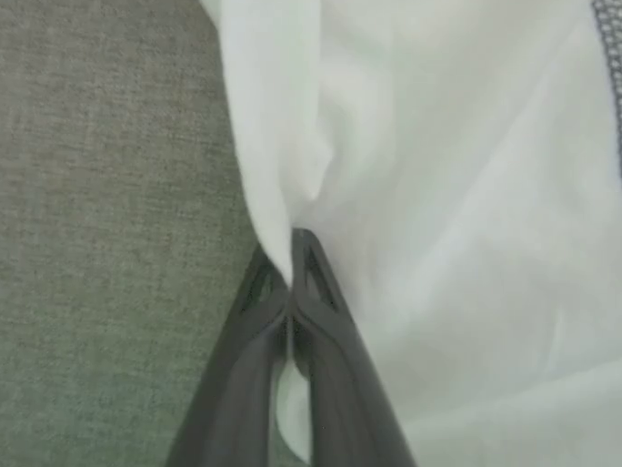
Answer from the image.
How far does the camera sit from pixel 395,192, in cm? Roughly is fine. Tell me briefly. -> 11 centimetres, roughly.
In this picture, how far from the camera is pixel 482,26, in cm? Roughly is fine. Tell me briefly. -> Depth: 11 centimetres.
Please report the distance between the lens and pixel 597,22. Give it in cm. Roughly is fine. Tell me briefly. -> I'd estimate 11 centimetres.
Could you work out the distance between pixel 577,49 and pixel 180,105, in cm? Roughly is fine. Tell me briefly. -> Just about 10 centimetres.
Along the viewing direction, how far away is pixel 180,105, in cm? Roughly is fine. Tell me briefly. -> About 10 centimetres.
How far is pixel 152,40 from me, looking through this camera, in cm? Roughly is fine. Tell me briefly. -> It's about 10 centimetres away.
